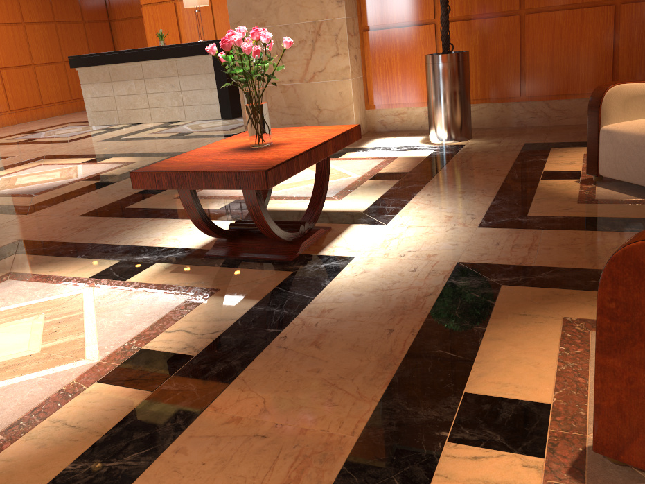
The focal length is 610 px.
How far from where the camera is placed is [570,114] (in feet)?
19.0

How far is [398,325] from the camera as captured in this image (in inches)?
89.5

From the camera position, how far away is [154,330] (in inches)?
96.6

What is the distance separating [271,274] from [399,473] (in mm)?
1485

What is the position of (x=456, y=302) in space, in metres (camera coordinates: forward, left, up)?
(2.40, -0.52, -0.24)

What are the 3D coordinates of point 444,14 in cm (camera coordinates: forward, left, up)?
(534, -108, 200)

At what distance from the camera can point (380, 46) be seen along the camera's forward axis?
20.5 feet

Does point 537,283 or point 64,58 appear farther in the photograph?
point 64,58

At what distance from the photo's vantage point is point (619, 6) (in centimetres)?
531

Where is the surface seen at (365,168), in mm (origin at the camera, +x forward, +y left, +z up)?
(4883, -343, 584)

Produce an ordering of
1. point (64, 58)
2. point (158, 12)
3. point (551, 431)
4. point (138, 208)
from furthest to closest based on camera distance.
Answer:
point (64, 58) → point (158, 12) → point (138, 208) → point (551, 431)

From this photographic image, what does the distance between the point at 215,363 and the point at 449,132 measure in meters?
3.94

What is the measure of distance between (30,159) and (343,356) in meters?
6.38

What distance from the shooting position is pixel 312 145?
3006mm

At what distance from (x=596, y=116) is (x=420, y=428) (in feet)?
8.94

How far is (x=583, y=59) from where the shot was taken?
18.2 ft

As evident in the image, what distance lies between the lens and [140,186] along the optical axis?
9.33 feet

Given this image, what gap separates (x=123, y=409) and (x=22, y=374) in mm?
537

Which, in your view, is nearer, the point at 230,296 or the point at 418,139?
the point at 230,296

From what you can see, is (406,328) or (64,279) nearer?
(406,328)

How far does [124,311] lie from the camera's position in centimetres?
266

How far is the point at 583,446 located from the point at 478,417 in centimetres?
28

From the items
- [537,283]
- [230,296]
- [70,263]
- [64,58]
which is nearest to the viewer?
[537,283]
